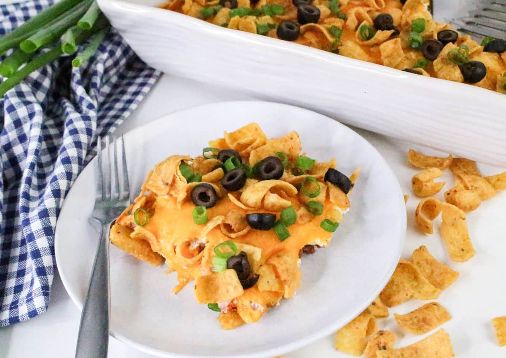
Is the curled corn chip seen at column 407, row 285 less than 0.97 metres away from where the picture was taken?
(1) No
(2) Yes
(2)
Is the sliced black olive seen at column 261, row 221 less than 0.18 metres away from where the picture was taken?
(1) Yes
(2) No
(2)
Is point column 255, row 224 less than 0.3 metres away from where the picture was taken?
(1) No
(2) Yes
(1)
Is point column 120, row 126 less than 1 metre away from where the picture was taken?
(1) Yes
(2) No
(1)
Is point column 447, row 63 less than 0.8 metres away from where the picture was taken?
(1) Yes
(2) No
(1)
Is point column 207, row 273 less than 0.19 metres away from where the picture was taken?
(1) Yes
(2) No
(2)
